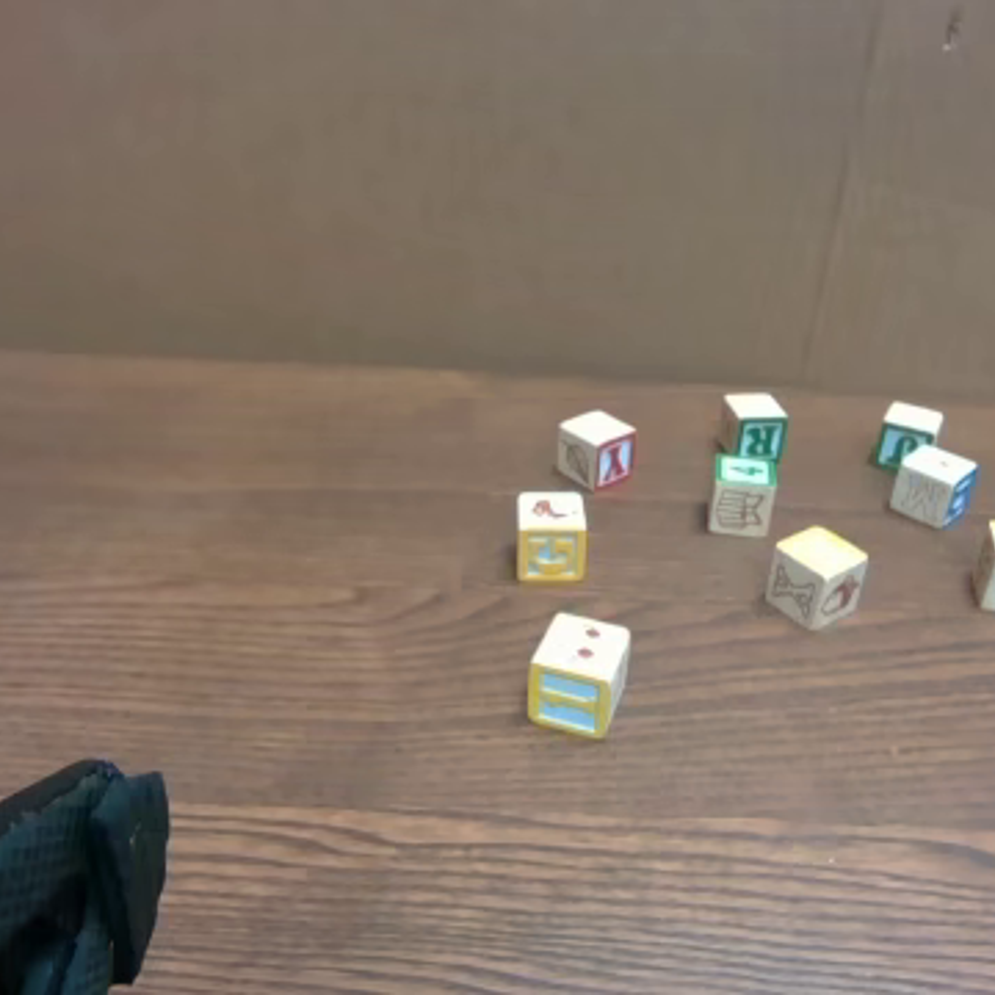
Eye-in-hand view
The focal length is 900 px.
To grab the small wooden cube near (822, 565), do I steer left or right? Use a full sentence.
Relative to my fingers, the small wooden cube near (822, 565) is on my right.
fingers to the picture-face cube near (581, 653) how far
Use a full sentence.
From the end effector fingertips to the picture-face cube near (581, 653) it is 0.231 m.
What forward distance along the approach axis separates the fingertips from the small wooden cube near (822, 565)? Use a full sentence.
Along where the gripper points, the separation between its tips and the small wooden cube near (822, 565) is 0.261 m.
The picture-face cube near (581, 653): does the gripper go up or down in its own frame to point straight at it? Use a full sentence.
For pointing at the picture-face cube near (581, 653), the required vertical shift in gripper coordinates is down.
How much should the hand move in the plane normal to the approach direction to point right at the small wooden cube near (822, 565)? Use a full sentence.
The alignment correction needed for the small wooden cube near (822, 565) in the gripper frame is 0.105 m right and 0.122 m down.
